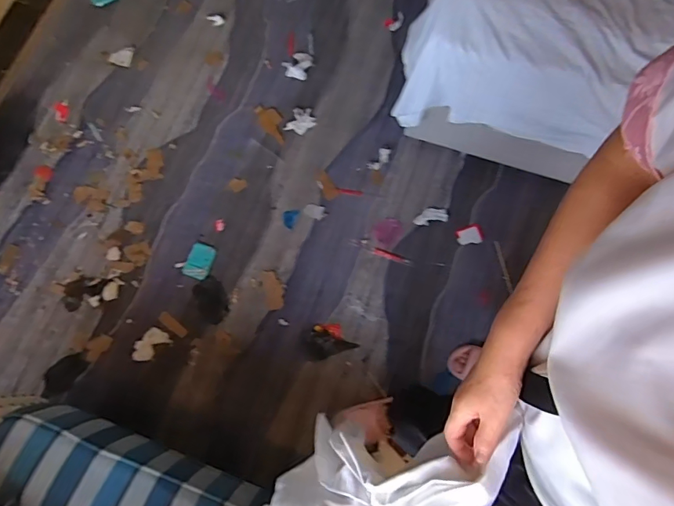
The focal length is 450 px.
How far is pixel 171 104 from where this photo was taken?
60.29 inches

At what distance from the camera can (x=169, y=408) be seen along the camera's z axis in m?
1.225

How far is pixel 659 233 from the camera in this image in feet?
0.917

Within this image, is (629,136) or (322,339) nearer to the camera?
(629,136)

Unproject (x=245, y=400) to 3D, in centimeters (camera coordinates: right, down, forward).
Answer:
(-24.9, 40.0, 122.2)

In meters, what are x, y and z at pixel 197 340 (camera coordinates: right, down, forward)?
(-0.405, 0.255, 1.308)

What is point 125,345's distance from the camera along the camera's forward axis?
1.312 m

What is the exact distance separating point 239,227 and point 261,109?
430 millimetres

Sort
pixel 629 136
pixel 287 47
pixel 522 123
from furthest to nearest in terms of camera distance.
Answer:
1. pixel 287 47
2. pixel 522 123
3. pixel 629 136

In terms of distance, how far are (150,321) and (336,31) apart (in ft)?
3.707

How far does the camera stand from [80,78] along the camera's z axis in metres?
1.577

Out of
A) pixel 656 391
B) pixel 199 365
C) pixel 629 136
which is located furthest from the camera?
pixel 199 365

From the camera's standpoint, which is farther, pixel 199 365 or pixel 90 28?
pixel 90 28

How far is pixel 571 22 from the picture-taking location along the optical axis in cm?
100.7

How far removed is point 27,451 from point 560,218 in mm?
1032

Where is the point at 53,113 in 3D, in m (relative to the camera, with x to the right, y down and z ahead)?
(-0.974, -0.479, 1.548)

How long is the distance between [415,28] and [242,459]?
1185 mm

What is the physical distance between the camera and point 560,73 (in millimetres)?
1011

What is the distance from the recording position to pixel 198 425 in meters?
1.197

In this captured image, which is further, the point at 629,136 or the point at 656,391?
the point at 629,136

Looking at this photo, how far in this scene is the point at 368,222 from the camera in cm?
139.3

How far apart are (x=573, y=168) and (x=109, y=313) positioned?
4.568 feet

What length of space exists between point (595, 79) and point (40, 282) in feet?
5.309
